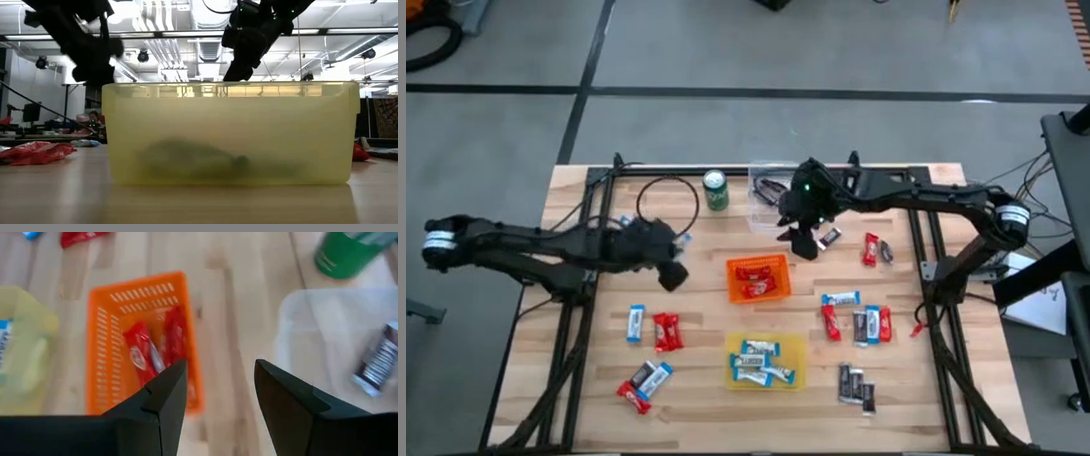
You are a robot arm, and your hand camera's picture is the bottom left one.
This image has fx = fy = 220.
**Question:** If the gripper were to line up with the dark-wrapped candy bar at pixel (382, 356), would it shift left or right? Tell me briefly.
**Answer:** Confirmed: right.

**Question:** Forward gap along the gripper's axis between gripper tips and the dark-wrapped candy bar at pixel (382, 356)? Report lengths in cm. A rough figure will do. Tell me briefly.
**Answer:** 11 centimetres ahead.

